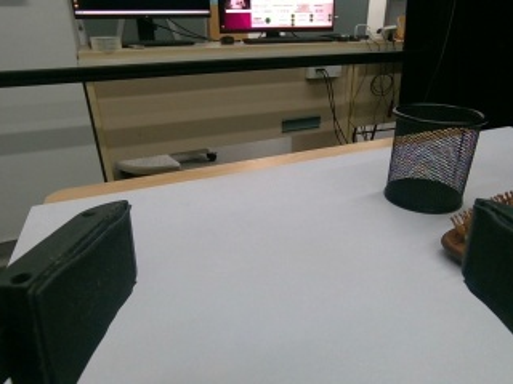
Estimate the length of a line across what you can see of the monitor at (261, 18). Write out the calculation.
Physical size: about 60.3 cm
Edges: (220, 18), (334, 18)
Size in the image = 334 - 220 = 114 px
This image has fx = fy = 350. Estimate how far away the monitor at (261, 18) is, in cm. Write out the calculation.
Depth = focal length * physical size / size in the image = 350 * 60.3 / 114 = 185.1 cm
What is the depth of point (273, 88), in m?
1.550
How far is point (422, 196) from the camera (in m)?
0.361
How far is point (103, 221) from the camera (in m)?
0.079
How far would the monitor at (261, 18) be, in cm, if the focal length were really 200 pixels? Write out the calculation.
Depth = focal length * physical size / size in the image = 200 * 60.3 / 114 = 105.8 cm
